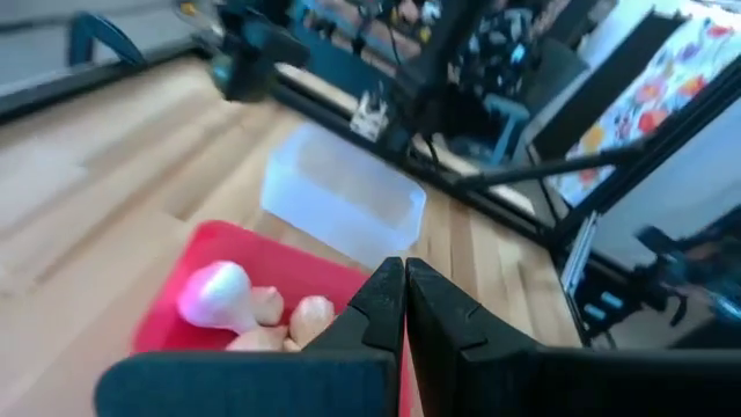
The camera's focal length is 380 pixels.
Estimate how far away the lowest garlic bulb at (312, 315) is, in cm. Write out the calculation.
Real size ~ 4.1 cm
Opposite edges: (291, 333), (329, 301)
Size in the image = sqrt((329 - 291)**2 + (333 - 301)**2) = 50 px
Distance = focal length * real size / size in the image = 380 * 4.1 / 50 = 31.2 cm
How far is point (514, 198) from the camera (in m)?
0.796
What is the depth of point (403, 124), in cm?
62.8
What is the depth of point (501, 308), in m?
0.512
